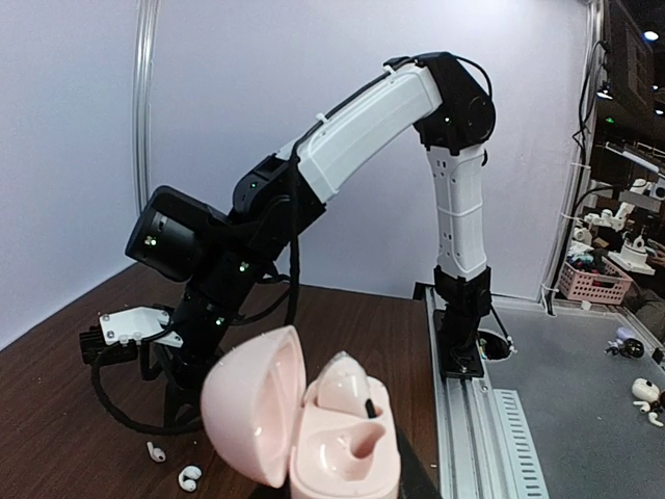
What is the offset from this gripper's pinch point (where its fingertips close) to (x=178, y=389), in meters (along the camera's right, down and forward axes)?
(-0.146, 0.061, 0.179)

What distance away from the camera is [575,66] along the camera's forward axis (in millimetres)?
537

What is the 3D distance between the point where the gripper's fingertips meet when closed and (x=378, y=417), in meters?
0.031

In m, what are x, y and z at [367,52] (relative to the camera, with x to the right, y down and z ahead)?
(0.052, -0.418, 0.619)

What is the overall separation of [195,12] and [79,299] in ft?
2.281

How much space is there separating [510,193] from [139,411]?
0.754m

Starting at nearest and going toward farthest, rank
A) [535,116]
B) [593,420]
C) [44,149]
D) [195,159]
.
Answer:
1. [593,420]
2. [44,149]
3. [535,116]
4. [195,159]

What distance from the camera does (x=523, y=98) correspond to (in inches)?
23.23

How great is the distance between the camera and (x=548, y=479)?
0.301m

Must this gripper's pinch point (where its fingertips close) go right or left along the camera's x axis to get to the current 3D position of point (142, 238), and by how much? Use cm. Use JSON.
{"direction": "left", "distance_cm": 15.9}

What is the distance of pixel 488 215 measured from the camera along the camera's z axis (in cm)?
68.9

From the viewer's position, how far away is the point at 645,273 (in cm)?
94.2

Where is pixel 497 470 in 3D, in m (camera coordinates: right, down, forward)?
(0.178, 0.240, 0.324)

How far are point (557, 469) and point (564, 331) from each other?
37.8 cm

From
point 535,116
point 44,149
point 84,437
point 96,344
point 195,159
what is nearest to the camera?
point 96,344

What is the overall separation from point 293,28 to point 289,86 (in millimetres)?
132

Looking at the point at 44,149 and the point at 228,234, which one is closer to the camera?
the point at 228,234

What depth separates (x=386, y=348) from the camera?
55.0 cm

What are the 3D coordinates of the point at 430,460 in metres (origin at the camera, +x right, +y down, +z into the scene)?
(0.101, 0.227, 0.345)

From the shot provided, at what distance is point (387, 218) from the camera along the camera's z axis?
73.6 cm

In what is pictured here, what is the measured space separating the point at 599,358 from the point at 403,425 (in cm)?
43.1

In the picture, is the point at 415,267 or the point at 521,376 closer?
the point at 521,376

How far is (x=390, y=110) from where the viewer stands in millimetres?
317

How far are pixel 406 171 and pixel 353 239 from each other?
188 millimetres

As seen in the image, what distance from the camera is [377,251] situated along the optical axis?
76.5 cm

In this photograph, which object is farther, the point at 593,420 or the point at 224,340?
the point at 224,340

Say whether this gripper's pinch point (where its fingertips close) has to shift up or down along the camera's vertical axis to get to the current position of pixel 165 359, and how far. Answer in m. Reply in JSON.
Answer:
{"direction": "down", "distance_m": 0.038}
